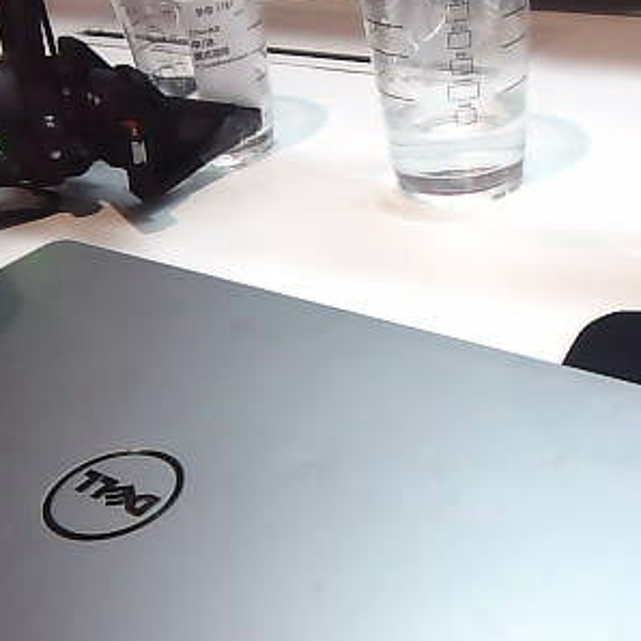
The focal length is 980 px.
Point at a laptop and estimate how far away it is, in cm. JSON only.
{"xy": [151, 562], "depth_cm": 26.4}
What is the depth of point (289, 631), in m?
0.240
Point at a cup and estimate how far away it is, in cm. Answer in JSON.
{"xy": [444, 18], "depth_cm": 41.4}
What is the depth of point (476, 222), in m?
0.456
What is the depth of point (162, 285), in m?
0.386
